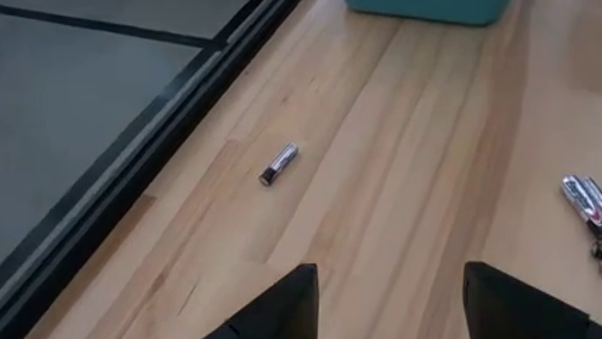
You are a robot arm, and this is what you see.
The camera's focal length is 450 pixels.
Question: Camera-to-spot at pixel (2, 37) range? Reply in plain English.
Answer: Relative to the camera, the spot at pixel (2, 37) sits at a depth of 2430 mm.

Question: Say the depth of the spot at pixel (464, 212). Reply in plain English.
Answer: The z-distance from the camera to the spot at pixel (464, 212) is 319 mm.

Question: what depth is the spot at pixel (167, 245) at
Reply in plain English.
Answer: The spot at pixel (167, 245) has a depth from the camera of 348 mm.

Question: The spot at pixel (424, 266) — depth? Reply in plain English.
Answer: The distance between the lens and the spot at pixel (424, 266) is 297 mm.

Question: Please tell me the depth of the spot at pixel (352, 83) as seen from the camera. Reply in plain English.
Answer: The camera is separated from the spot at pixel (352, 83) by 440 mm.

Question: Tell me: the spot at pixel (23, 97) or the spot at pixel (14, 313), which is nearer the camera? Reply in plain English.
Answer: The nearer to the camera, of the spot at pixel (23, 97) and the spot at pixel (14, 313), is the spot at pixel (14, 313).

